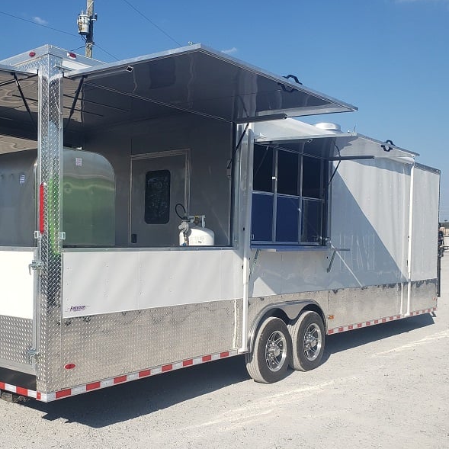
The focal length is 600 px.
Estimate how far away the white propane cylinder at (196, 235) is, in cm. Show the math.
Edges: (179, 236), (214, 236)
Real size: about 36.7 cm
Apparent size = 214 - 179 = 35 px
Distance = focal length * real size / apparent size = 600 * 36.7 / 35 = 629.1 cm
